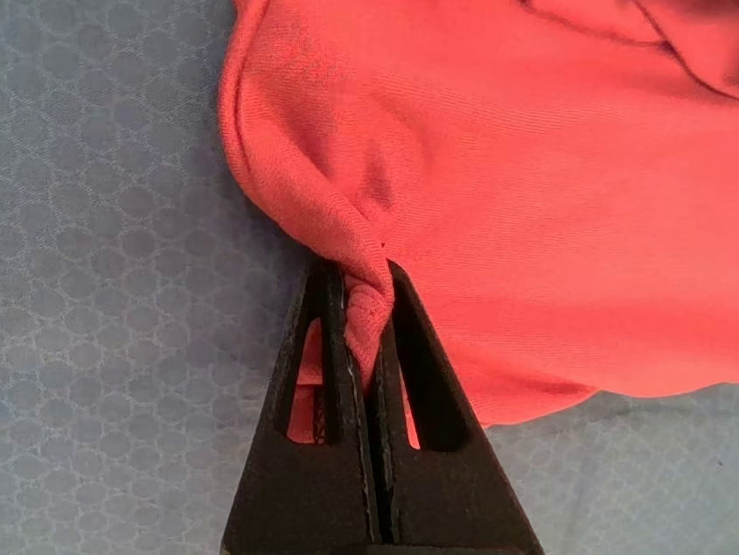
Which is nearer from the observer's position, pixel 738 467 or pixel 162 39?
pixel 162 39

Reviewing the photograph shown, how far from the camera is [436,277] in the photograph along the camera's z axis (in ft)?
0.49

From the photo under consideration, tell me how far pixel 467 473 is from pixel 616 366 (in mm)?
110

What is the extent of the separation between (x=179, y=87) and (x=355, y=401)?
8.1cm

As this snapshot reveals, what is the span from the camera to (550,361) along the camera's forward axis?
0.17m

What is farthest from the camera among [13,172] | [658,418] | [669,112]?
[658,418]

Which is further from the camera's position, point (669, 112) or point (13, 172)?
point (669, 112)

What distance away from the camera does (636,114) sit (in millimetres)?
157

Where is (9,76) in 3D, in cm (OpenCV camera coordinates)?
(-7.8, -4.3, 11.5)

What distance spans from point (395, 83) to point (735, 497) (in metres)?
0.24

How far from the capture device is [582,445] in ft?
0.69

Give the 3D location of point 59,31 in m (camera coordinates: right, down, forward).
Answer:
(-0.067, -0.053, 0.116)

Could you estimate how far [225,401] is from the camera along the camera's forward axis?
0.14 meters

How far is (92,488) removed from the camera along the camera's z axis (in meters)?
0.14

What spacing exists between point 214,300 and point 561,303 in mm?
97

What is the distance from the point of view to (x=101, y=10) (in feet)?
0.39

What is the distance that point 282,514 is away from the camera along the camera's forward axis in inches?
2.80

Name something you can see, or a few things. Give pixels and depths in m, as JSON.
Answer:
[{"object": "red cloth", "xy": [572, 231], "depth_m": 0.161}]
